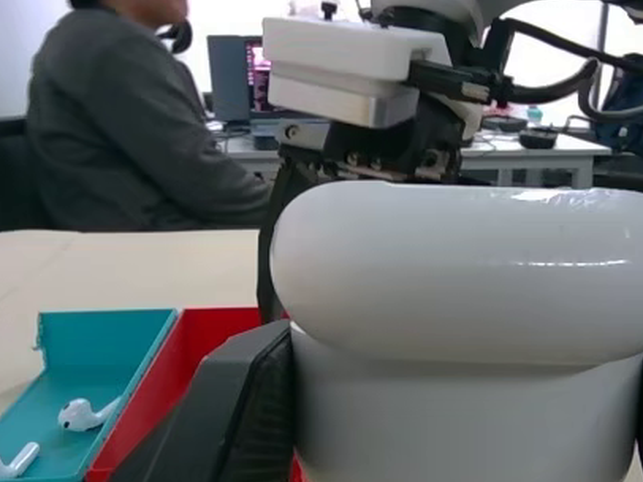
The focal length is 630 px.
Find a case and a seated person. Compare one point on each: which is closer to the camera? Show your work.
Case: at (477, 349), depth ≈ 7.7 cm
Seated person: at (136, 110), depth ≈ 94.3 cm
Comparison: 7.7 < 94.3
Closer: case
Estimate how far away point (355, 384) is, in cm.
8.6
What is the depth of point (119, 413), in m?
0.272
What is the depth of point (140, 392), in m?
0.290
